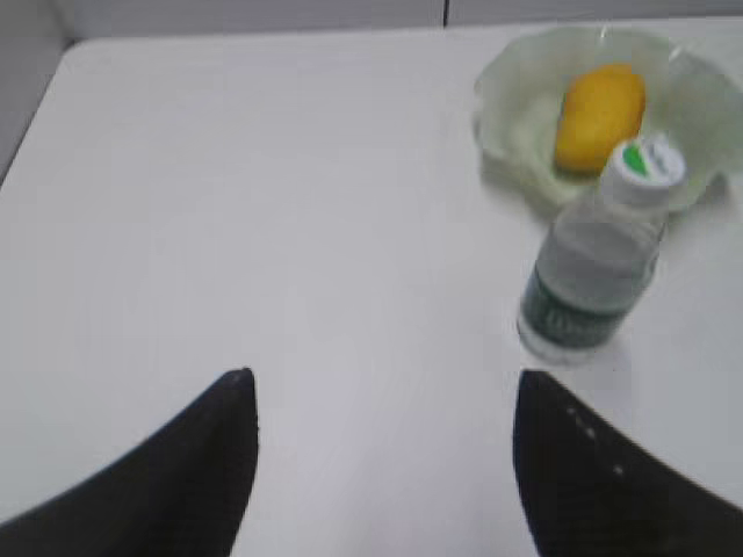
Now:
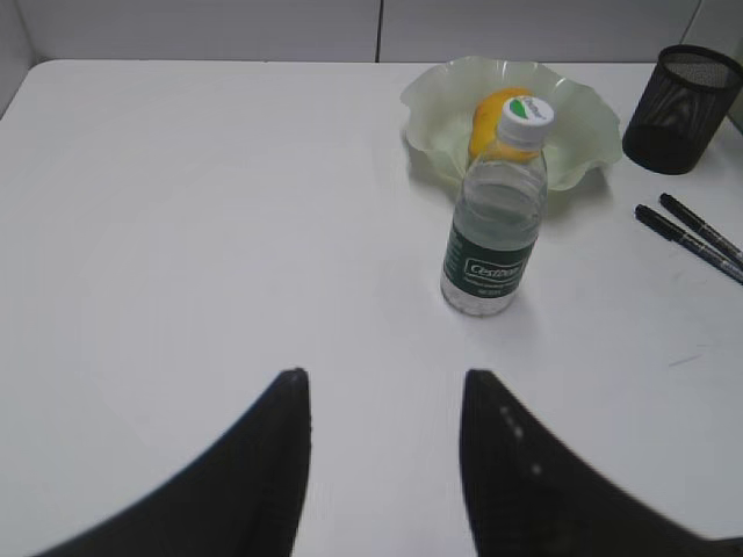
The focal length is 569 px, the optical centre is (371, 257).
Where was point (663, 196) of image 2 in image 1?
out of view
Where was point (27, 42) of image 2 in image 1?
[60, 20]
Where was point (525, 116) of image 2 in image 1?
[644, 173]
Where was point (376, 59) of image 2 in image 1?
[444, 22]
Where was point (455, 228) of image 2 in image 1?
[539, 276]
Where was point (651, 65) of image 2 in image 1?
out of view
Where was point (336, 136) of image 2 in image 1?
[397, 127]
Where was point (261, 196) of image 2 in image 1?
[311, 209]
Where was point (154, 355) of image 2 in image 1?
hidden
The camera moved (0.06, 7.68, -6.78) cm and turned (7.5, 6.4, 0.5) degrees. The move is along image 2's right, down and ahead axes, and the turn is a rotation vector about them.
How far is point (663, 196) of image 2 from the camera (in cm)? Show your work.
Same point in image 1: out of view, so can't triangulate
Estimated depth ~ 54.9 cm
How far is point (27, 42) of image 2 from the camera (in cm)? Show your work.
Same point in image 1: (60, 20)
Lens distortion: small
Without the rotation = (60, 20) rotated by (-7.5, -6.4, -0.5) degrees = (-13, 93)
Shift in y = 93 - 42 = 51 px
Pixels from centre = 93 - 257 = -164 px
Depth = (focal length * move down - pixels from centre * move ahead) / shift = (569 * 7.68 - (-164) * (-6.78)) / 51 = (4369.92 - 1111.92) / 51 = 3258 / 51 = 63.9 cm
